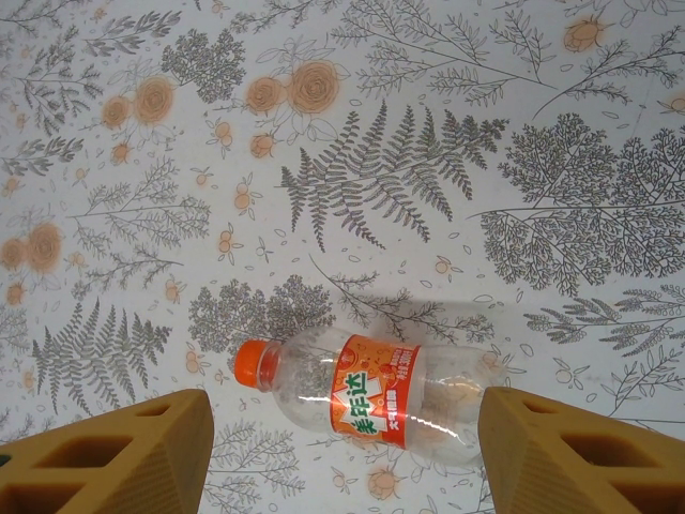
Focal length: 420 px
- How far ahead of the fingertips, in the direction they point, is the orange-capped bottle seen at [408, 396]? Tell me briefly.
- About 0.091 m along the axis.
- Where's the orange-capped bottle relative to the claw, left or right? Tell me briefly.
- Going by the photo, right.
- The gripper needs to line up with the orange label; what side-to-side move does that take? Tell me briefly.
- Looks like 0.013 m right.
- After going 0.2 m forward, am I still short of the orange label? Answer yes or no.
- No.
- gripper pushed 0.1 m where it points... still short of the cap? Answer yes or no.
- Yes.
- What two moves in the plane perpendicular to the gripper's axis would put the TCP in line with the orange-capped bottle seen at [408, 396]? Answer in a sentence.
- Go 0.032 m right and 0.086 m down.
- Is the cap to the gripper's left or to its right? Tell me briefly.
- Easy: left.
